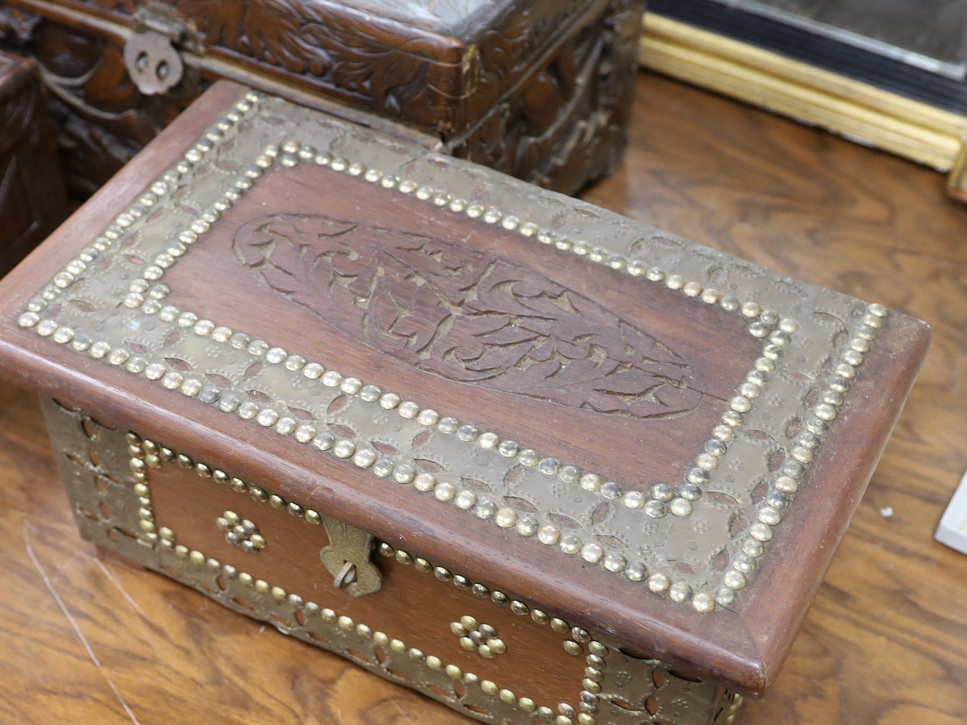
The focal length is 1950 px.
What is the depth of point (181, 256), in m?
0.69
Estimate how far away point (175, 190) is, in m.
0.72
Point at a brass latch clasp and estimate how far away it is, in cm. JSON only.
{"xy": [350, 558], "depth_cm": 66.7}
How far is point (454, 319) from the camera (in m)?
0.68
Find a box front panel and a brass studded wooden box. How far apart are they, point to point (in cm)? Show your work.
Box front panel: at (398, 616), depth ~ 68.4 cm
Brass studded wooden box: at (456, 427), depth ~ 64.6 cm
Difference across the image ~ 6.8 cm
Depth difference = 68.4 - 64.6 = 3.8 cm
Distance = sqrt(difference across the image**2 + depth difference**2) = sqrt(6.8**2 + 3.8**2) = 7.8 cm
